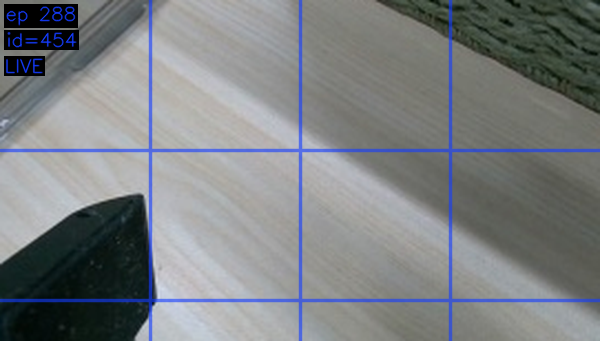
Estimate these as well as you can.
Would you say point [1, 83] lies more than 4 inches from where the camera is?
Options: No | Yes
Yes
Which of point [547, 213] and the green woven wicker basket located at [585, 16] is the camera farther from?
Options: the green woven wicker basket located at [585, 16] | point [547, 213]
point [547, 213]
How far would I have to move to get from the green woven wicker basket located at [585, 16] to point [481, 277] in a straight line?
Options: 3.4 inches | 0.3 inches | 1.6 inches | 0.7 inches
3.4 inches
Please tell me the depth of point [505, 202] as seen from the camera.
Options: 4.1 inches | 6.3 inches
6.3 inches
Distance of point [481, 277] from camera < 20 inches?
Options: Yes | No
Yes
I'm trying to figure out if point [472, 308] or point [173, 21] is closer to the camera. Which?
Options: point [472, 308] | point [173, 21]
point [472, 308]
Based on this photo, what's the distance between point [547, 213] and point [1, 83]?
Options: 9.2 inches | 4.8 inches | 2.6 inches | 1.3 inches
9.2 inches
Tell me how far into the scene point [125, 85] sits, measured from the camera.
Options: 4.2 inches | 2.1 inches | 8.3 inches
8.3 inches
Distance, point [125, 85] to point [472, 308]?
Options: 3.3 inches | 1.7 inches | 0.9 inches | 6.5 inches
6.5 inches
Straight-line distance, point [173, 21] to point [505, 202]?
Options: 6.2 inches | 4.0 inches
6.2 inches
